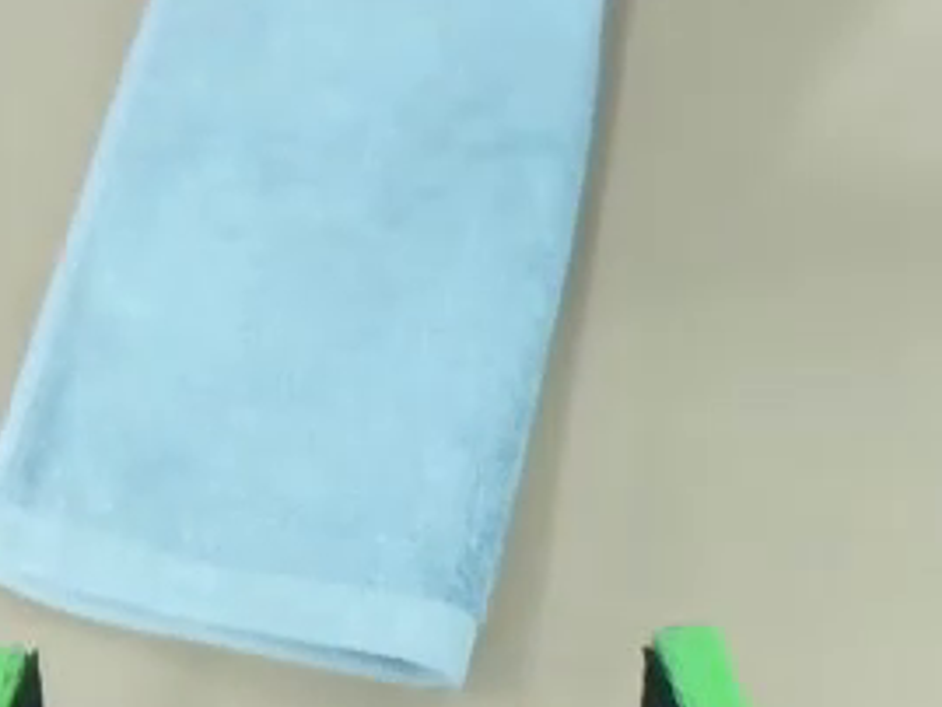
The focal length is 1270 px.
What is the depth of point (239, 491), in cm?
39.6
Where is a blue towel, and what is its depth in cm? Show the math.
Position in the image: (330, 215)
Edges: (104, 130), (573, 244)
Span in the image = √((573 - 104)² + (244 - 130)²) = 483 px
Actual span ≈ 17.4 cm
Distance = focal length × actual span / span in the image = 1270 × 17.4 / 483 = 45.8 cm
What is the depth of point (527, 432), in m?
0.40
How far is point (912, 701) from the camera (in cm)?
35.3
